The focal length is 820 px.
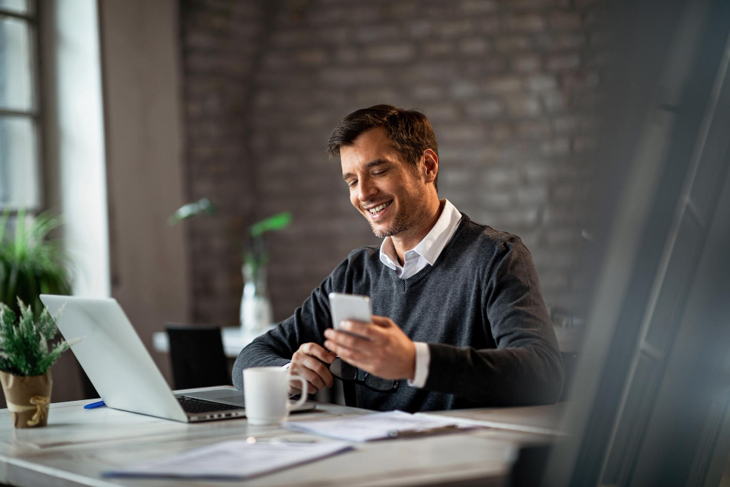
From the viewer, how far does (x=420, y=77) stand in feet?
14.5

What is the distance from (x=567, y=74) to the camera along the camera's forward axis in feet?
13.5

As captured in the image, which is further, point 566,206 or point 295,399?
point 566,206

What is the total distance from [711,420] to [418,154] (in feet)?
3.30

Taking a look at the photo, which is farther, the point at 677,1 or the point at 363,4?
the point at 363,4

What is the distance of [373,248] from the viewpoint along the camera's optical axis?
2.17 metres

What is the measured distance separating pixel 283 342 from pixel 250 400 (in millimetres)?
599

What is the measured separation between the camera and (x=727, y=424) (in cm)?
139

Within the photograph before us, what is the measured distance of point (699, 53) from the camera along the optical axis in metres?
1.02

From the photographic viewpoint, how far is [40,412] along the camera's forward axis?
1535 millimetres

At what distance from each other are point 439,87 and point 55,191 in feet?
6.63

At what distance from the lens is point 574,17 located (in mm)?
4090

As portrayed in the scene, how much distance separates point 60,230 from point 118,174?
1.30 ft

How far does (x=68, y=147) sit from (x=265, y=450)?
3.11m

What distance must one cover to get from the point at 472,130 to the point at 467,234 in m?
2.47

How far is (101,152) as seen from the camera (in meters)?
3.88

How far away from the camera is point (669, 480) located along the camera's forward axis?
1265mm

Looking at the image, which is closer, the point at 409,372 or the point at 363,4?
the point at 409,372

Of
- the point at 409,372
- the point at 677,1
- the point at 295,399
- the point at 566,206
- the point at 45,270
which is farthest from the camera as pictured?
the point at 566,206

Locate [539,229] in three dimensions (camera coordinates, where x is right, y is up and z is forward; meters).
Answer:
(0.88, 0.07, 4.16)

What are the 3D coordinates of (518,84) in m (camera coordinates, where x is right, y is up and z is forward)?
(0.79, 0.82, 4.23)

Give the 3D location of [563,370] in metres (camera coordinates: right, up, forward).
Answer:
(0.40, -0.26, 1.66)

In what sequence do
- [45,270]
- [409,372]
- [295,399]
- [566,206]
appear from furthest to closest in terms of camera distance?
[566,206]
[45,270]
[295,399]
[409,372]
